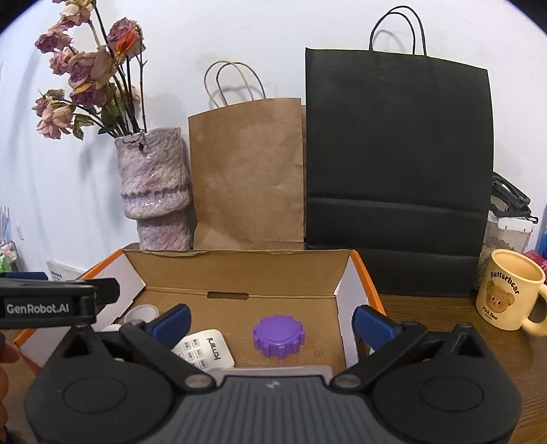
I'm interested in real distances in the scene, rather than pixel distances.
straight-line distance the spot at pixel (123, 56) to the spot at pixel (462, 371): 0.431 m.
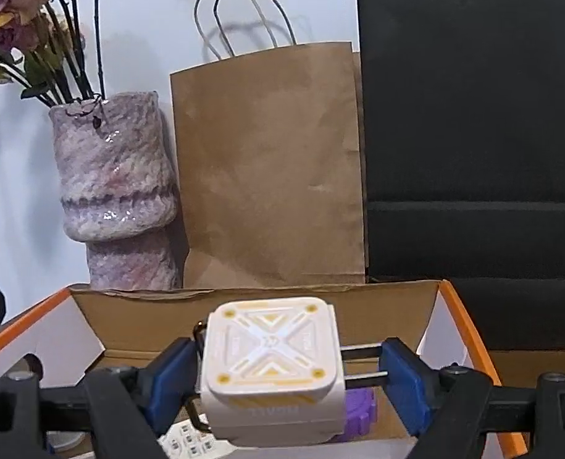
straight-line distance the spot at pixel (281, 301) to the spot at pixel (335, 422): 0.041 m.
